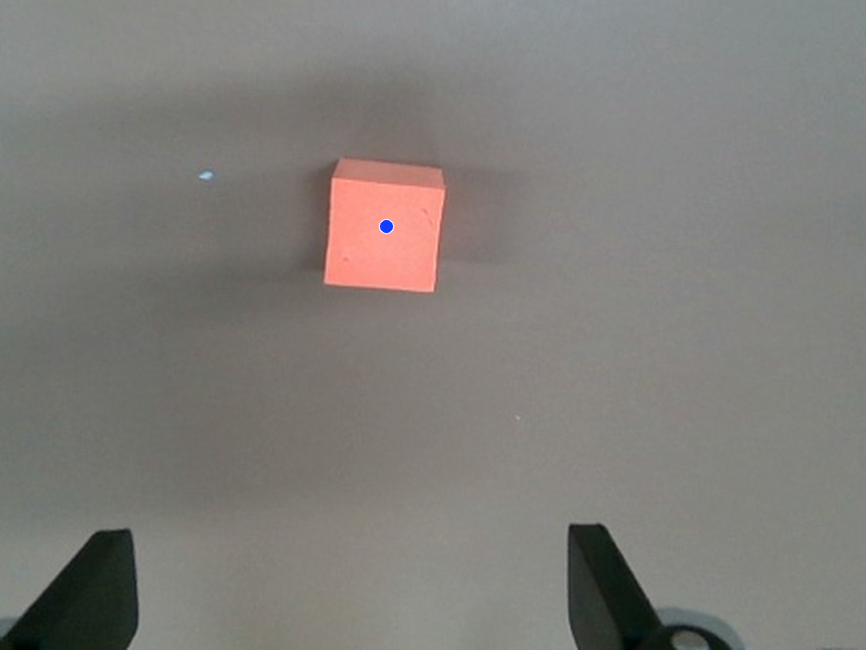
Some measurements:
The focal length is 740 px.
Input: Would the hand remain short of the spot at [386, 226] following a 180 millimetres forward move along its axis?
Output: yep
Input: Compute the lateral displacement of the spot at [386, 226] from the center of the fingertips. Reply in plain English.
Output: About 5 millimetres to the right.
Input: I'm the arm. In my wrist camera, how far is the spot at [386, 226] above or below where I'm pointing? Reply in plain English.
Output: About 57 millimetres up.
